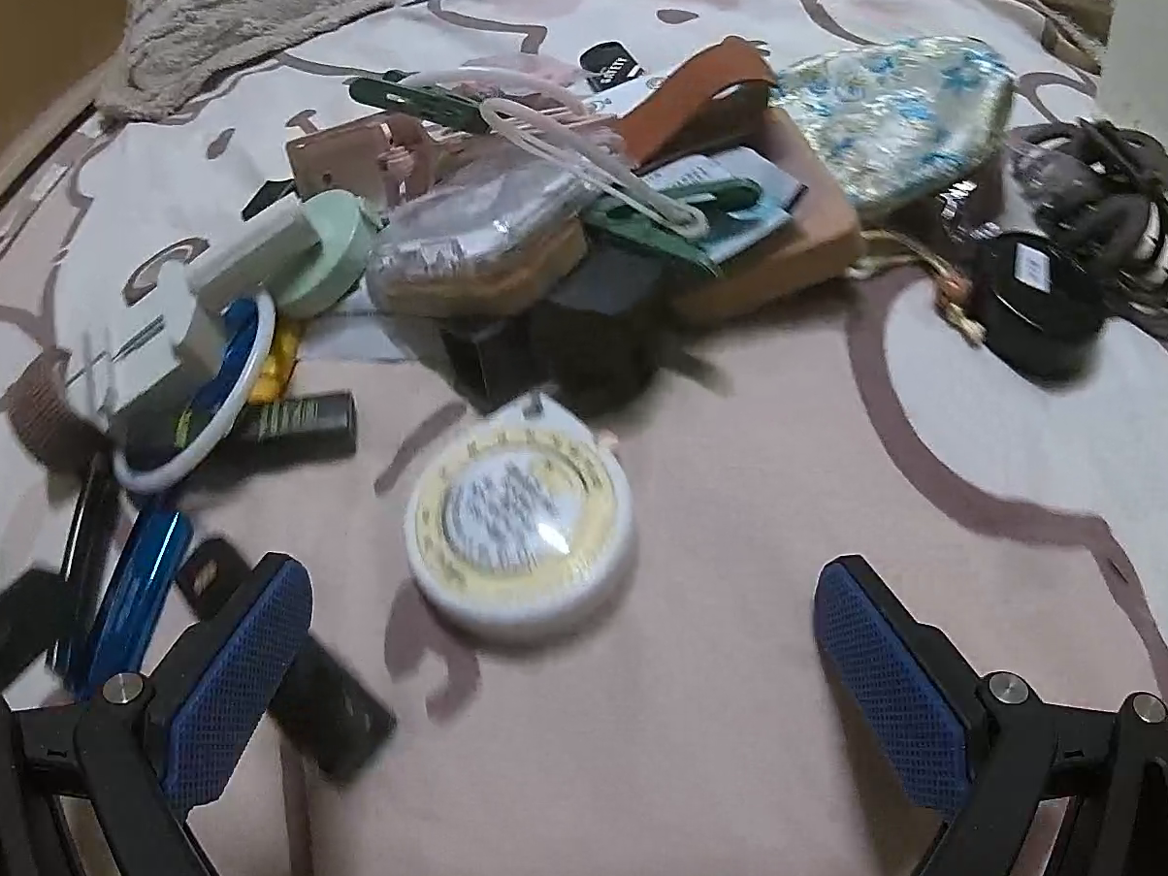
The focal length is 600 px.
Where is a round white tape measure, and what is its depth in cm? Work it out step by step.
Pixel: (518, 541)
Endpoints: (443, 617), (596, 436)
Size in pixels = sqrt((596 - 443)^2 + (617 - 436)^2) = 237 px
True size ≈ 5.3 cm
Depth = focal length * true size / size in pixels = 600 * 5.3 / 237 = 13.4 cm
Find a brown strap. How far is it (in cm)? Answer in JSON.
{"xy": [697, 105], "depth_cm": 16.6}
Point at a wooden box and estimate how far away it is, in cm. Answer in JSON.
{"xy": [765, 265], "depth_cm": 15.1}
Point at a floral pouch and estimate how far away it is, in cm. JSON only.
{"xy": [901, 110], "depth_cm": 16.8}
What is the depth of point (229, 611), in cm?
8.5
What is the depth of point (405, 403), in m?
0.173
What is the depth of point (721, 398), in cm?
15.3
